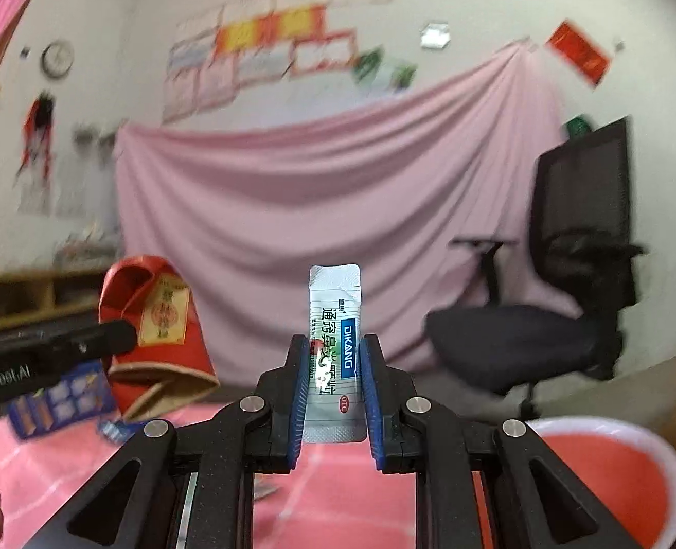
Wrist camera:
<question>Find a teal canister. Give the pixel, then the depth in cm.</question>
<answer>not found</answer>
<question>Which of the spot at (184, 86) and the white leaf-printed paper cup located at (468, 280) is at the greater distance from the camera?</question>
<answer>no white leaf-printed paper cup in view</answer>
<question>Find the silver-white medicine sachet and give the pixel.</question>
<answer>(335, 325)</answer>
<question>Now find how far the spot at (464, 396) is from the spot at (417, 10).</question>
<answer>164.8 cm</answer>
